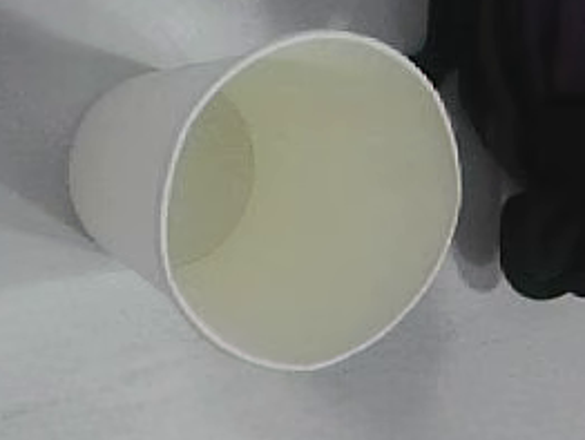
Measured from the camera, the white paper cup at (307, 202) is 29 centimetres away.
The surface at (173, 3) sits 30 centimetres from the camera.
Measured from the camera, the closer of the surface at (503, 101) and the surface at (39, 90) is the surface at (39, 90).
The surface at (398, 3) sits 33 centimetres from the camera.
